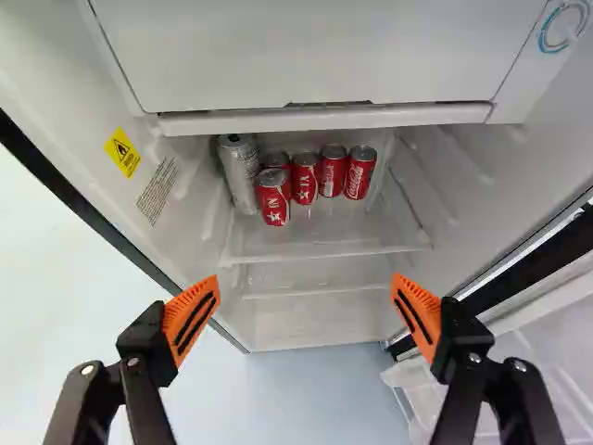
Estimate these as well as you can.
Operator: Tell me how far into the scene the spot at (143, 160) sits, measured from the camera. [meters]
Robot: 0.206 meters.
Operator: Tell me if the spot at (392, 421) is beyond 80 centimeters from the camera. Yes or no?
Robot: No.
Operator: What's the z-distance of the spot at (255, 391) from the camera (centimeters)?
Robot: 58.9 centimeters.
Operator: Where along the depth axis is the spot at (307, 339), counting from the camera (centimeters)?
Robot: 61.9 centimeters.
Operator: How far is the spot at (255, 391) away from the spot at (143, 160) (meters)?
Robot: 0.629 meters.
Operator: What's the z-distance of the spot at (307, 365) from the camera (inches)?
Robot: 24.7 inches.
